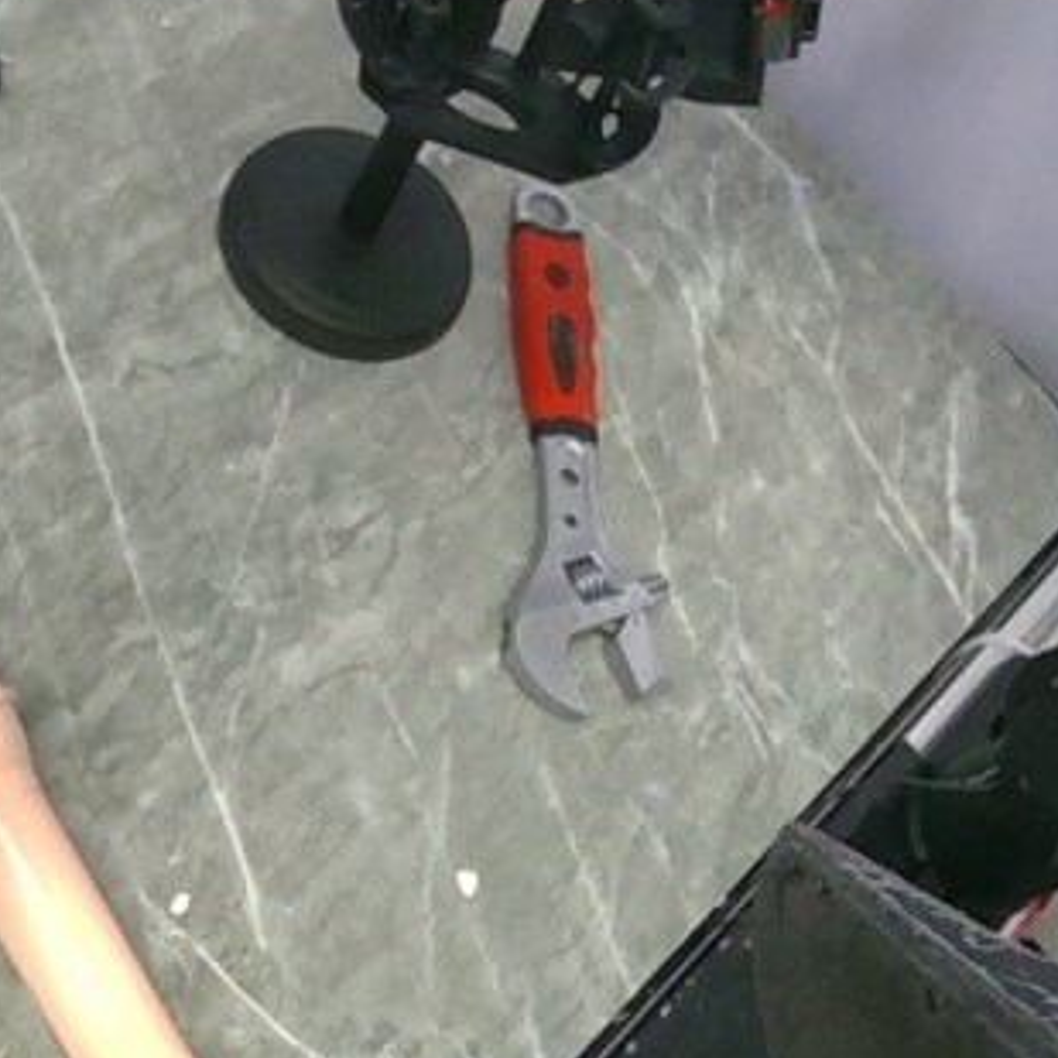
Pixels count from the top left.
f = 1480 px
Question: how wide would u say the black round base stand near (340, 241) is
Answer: 109 millimetres

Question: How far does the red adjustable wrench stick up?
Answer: 16 millimetres

